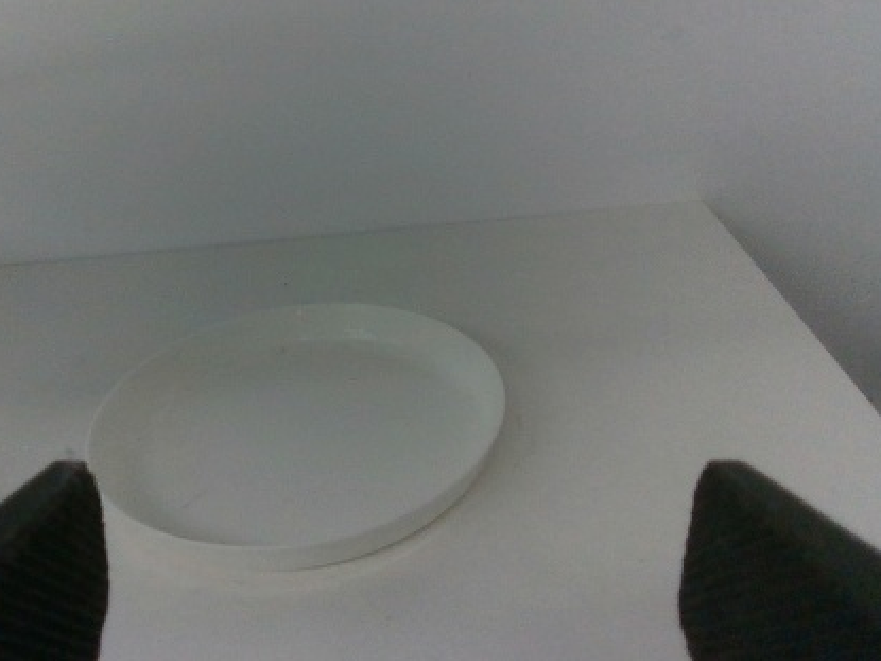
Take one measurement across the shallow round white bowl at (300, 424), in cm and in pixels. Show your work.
True span ≈ 18.3 cm
Opposite edges: (87, 459), (503, 417)
Span in pixels = √((503 − 87)² + (459 − 417)²) = 418 px
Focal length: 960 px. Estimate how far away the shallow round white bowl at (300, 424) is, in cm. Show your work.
Depth = focal length × true span / span in pixels = 960 × 18.3 / 418 = 42.0 cm
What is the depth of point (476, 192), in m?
0.637
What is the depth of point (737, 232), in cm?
64.7
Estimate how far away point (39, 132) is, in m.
0.621
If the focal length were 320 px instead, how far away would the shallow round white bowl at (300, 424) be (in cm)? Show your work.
Depth = focal length × true span / span in pixels = 320 × 18.3 / 418 = 14.0 cm
